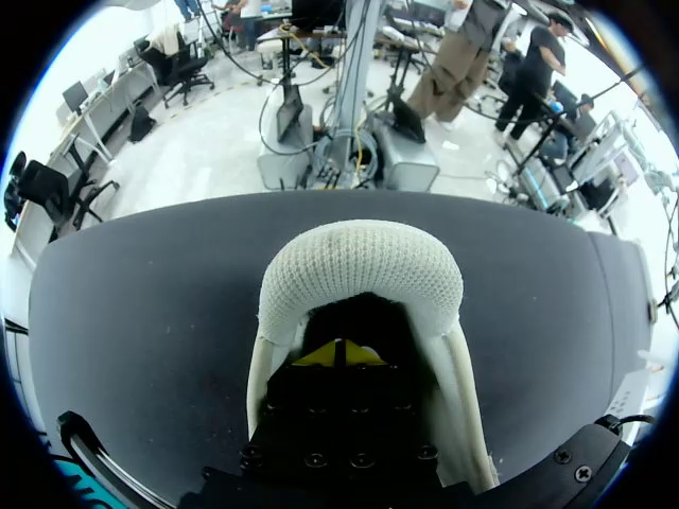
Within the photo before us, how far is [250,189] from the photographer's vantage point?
3.580 feet

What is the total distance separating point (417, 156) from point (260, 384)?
976mm

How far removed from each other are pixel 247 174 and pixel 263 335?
128.2cm

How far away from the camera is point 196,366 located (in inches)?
4.81

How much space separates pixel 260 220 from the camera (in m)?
0.171

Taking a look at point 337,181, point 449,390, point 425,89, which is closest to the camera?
point 449,390

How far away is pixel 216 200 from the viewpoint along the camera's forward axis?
17.6 cm

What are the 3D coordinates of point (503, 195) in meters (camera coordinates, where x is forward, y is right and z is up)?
(1.285, 1.201, 0.476)

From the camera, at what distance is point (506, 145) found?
1584mm

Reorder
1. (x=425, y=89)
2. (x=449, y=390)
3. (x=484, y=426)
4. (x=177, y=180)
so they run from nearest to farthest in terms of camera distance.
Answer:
1. (x=449, y=390)
2. (x=484, y=426)
3. (x=177, y=180)
4. (x=425, y=89)

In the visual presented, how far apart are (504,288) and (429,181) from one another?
2.929ft

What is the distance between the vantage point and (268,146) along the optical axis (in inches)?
30.63

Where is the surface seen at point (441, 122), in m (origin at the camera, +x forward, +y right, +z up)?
(1.592, 0.913, 1.242)

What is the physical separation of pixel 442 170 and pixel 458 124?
2.942 feet

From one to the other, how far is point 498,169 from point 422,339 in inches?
79.24

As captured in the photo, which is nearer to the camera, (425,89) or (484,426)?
(484,426)

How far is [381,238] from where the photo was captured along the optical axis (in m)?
0.063

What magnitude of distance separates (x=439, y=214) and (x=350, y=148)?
86.0 centimetres

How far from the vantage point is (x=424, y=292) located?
0.223ft

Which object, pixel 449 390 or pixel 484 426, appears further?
pixel 484 426

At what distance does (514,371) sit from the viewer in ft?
0.440

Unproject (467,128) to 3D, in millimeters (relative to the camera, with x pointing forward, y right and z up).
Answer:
(1624, 1215, 1260)

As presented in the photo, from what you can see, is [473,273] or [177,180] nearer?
[473,273]
